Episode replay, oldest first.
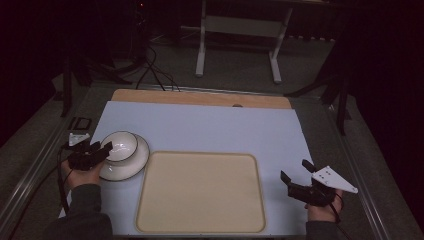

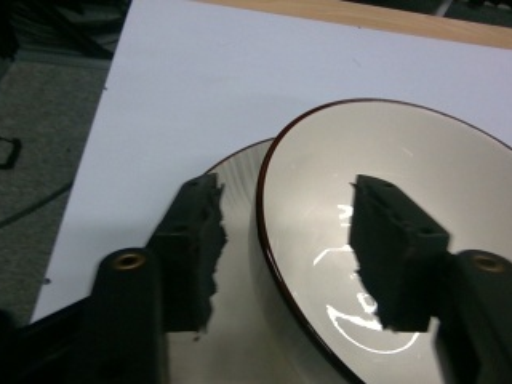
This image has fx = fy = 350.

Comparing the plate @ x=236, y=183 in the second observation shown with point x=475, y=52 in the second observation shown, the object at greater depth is point x=475, y=52 in the second observation shown.
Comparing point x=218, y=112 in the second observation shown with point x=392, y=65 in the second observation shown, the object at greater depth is point x=392, y=65 in the second observation shown.
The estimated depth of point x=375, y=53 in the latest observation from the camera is 296 millimeters.
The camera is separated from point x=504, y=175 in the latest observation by 165 millimeters.
